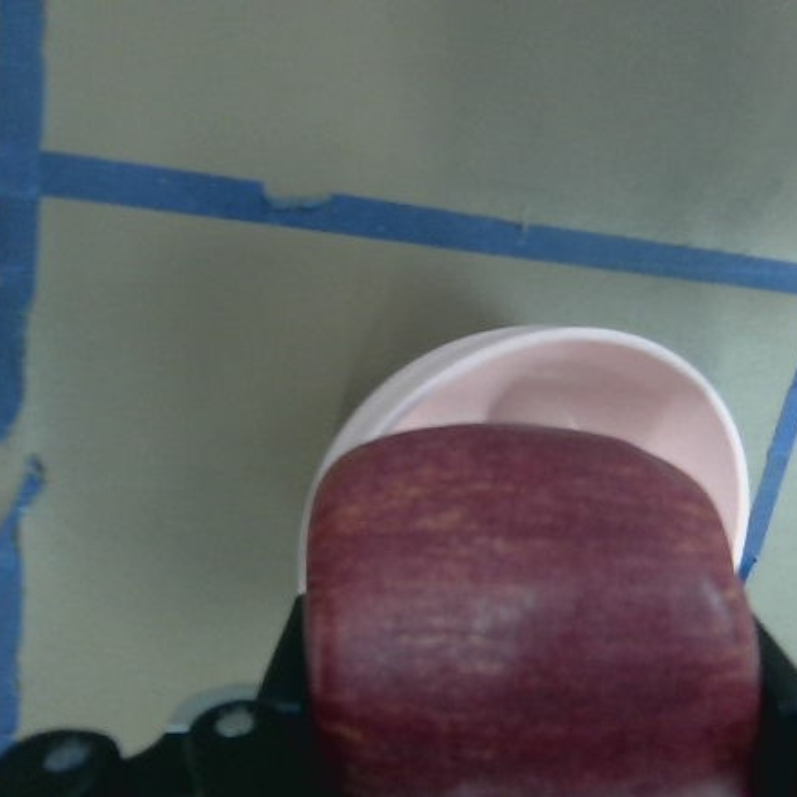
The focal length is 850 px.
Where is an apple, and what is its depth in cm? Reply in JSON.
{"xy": [533, 652], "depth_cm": 11.5}
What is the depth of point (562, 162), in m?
0.23
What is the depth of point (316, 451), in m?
0.23
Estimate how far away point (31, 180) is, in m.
0.19
